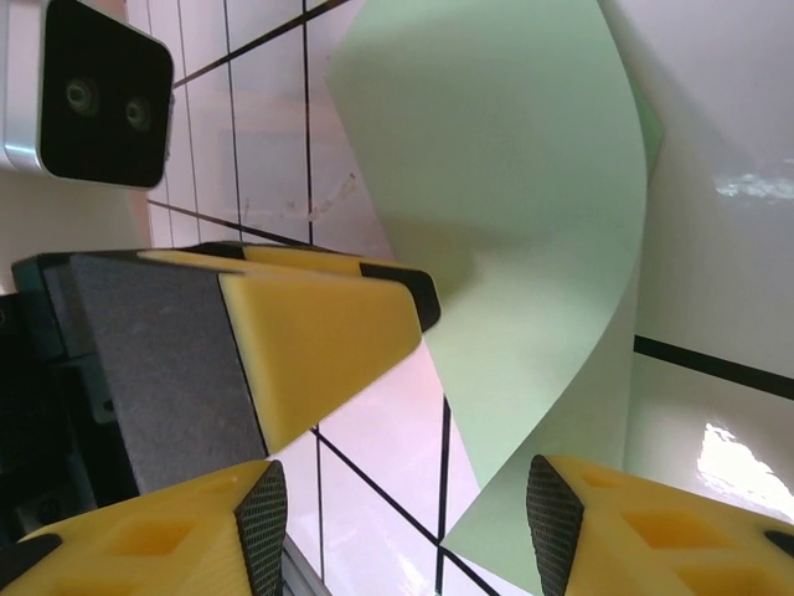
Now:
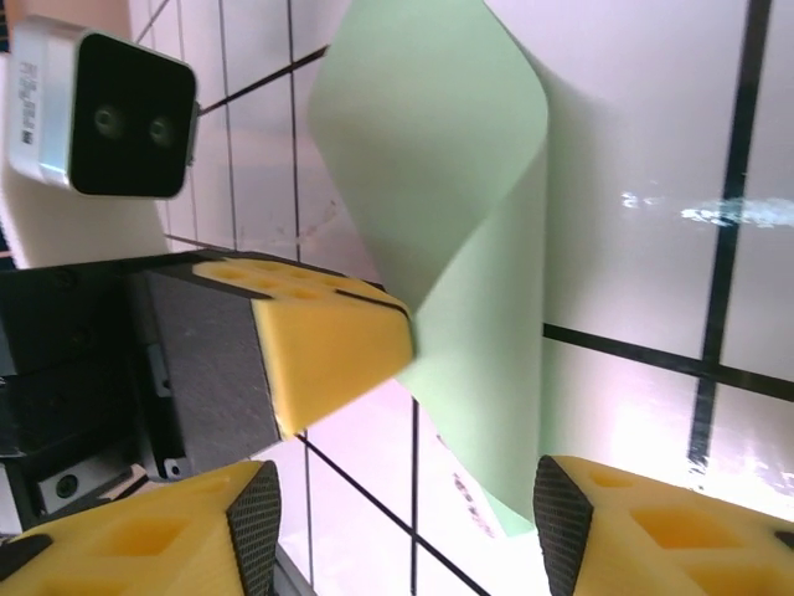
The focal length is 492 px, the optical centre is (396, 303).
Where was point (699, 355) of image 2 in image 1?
out of view
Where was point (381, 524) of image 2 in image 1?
[401, 527]
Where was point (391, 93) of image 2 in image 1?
[426, 47]
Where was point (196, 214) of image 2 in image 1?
[196, 184]
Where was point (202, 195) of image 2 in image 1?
[203, 164]
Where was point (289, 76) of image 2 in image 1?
[302, 28]
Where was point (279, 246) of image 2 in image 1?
[289, 222]
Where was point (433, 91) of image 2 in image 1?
[481, 44]
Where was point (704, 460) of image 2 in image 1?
out of view
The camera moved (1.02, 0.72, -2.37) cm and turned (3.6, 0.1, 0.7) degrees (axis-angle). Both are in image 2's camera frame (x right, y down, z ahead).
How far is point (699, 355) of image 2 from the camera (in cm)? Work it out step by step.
In image 1: out of view, so can't triangulate
Estimated depth: about 10.5 cm
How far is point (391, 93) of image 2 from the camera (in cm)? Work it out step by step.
In image 1: (426, 47)
Lens distortion: small
Corrected for the turn = (426, 47) rotated by (-3.6, -0.1, -0.7) degrees = (421, 85)
Parallax in x = 421 - 391 = 30 px
Pixels from centre = 421 - 396 = 25 px
Depth = (focal length * move right - pixels from centre * move ahead) / parallax = (492 * 1.02 - 25 * (-2.37)) / 30 = (501.84 - (-59.25)) / 30 = 561.09 / 30 = 18.7 cm
